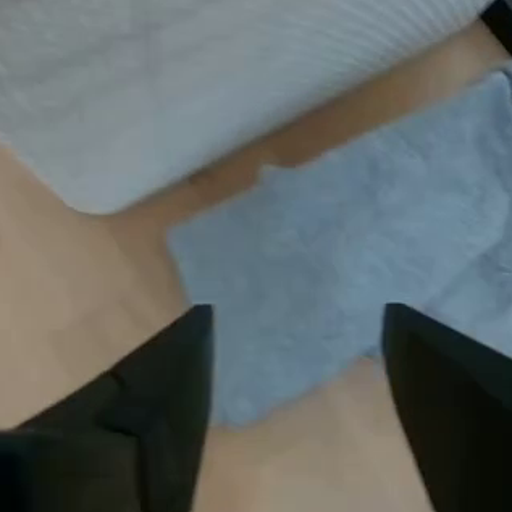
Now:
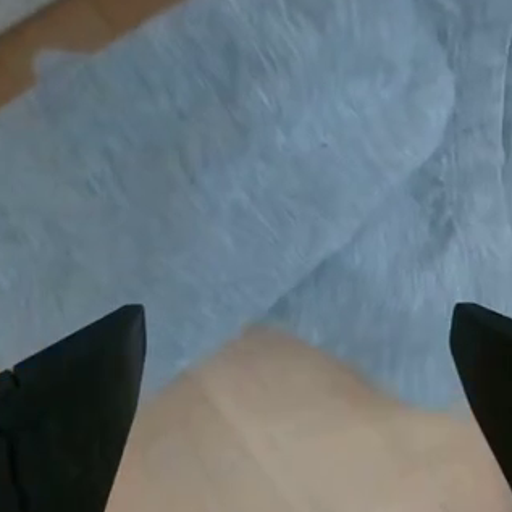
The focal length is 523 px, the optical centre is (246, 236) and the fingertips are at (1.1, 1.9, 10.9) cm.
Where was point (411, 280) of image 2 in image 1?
[485, 330]
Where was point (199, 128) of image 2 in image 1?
[351, 215]
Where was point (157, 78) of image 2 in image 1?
[330, 184]
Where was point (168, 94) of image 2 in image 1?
[336, 193]
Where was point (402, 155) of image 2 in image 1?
[475, 241]
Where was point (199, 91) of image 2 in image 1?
[354, 193]
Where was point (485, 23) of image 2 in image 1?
out of view
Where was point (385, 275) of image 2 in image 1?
[467, 325]
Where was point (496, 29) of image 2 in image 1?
out of view
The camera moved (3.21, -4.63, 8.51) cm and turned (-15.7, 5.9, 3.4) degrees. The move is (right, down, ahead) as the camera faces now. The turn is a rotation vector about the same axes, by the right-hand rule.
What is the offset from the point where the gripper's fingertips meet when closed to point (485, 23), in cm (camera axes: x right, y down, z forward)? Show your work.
In image 1: out of view, so can't triangulate
Estimated depth ≈ 19.1 cm
Right of the camera = (x - centre x) * depth / focal length = (485 - 246) * 19.1 / 523 = 8.7 cm
Down from the camera = (y - centre y) * depth / focal length = (23 - 236) * 19.1 / 523 = -7.8 cm
Offset = (right, down, depth) - fingertips = (8.7, -7.8, 19.1) - (1.1, 1.9, 10.9) = (7.6, -9.7, 8.2) cm
Between the fingers? no
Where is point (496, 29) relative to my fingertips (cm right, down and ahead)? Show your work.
In image 1: out of view, so can't triangulate
Estimated depth ≈ 19.1 cm
Right of the camera = (x - centre x) * depth / focal length = (496 - 246) * 19.1 / 523 = 9.1 cm
Down from the camera = (y - centre y) * depth / focal length = (29 - 236) * 19.1 / 523 = -7.6 cm
Offset = (right, down, depth) - fingertips = (9.1, -7.6, 19.1) - (1.1, 1.9, 10.9) = (8.0, -9.5, 8.2) cm
Between the fingers? no
